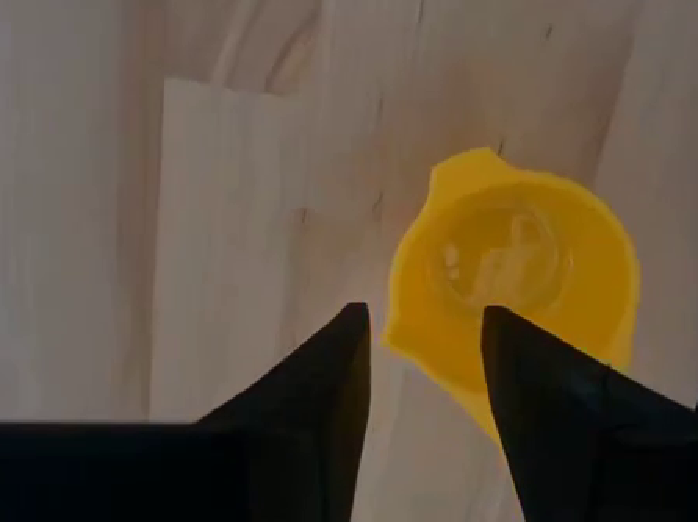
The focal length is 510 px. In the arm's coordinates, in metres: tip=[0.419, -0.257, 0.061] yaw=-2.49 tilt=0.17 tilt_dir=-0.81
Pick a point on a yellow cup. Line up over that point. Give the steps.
Yellow cup: at (514, 243)
Going straight down, the gripper lands at: (428, 290)
Gap right in the image: about 0.025 m
Gap up in the image: about 0.013 m
Image right, in the arm's axes = (cos(yaw), sin(yaw)) = (cos(-2.49), sin(-2.49)) = (-0.795, -0.606)
Image up, in the arm's axes = (-sin(yaw), cos(yaw)) = (0.606, -0.795)
Move = gap right * image right + gap up * image up = 0.025 * (-0.795, -0.606) + 0.013 * (0.606, -0.795) = (-0.012, -0.025) m
New position = tip + move = (0.419, -0.257) + (-0.012, -0.025) = (0.407, -0.282) m
Length of the move = sqrt((-0.012)^2 + (-0.025)^2) = 0.028 m
Lined up already (within 0.02 m)? 0.028 >= 0.02, so no
